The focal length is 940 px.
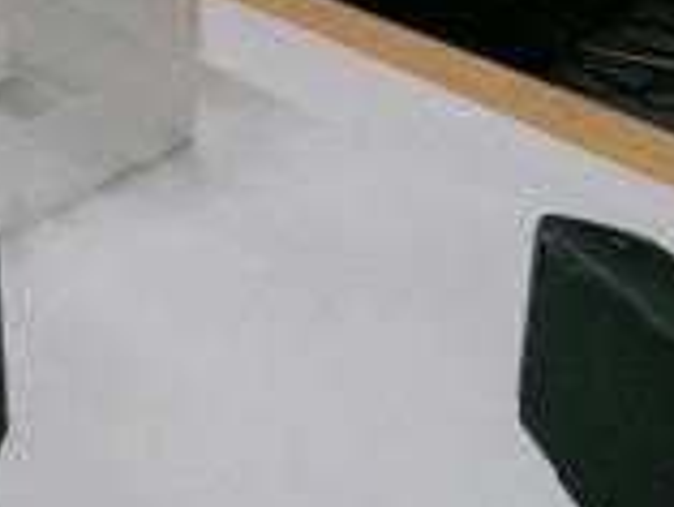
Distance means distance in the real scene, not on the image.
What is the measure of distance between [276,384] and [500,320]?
0.090 metres

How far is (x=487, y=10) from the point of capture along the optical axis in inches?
68.51

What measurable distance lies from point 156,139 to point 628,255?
1.143 feet

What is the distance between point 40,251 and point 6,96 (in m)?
0.140

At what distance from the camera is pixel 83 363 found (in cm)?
33.0

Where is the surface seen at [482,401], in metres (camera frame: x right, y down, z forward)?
(0.048, 0.050, 0.330)

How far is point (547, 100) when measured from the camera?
518 mm

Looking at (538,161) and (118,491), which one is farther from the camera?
(538,161)

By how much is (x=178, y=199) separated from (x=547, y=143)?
0.580ft

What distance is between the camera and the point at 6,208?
37.2cm

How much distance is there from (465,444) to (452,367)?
0.114 feet

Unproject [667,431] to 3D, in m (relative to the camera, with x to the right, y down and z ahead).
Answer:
(0.027, 0.015, 0.082)

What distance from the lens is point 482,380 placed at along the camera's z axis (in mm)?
338

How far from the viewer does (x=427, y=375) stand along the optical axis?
1.108ft

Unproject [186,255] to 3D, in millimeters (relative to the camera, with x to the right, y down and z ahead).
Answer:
(-62, 1, 381)

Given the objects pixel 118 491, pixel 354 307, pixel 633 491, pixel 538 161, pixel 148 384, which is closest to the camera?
pixel 633 491

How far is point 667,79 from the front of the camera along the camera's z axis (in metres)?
1.957

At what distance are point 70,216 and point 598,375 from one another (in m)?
0.335

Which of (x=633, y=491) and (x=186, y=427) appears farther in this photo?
(x=186, y=427)

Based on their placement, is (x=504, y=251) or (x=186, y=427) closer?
(x=186, y=427)

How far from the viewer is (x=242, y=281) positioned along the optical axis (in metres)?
0.371

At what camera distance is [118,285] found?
1.194 feet

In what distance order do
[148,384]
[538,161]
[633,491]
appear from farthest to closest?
[538,161] → [148,384] → [633,491]
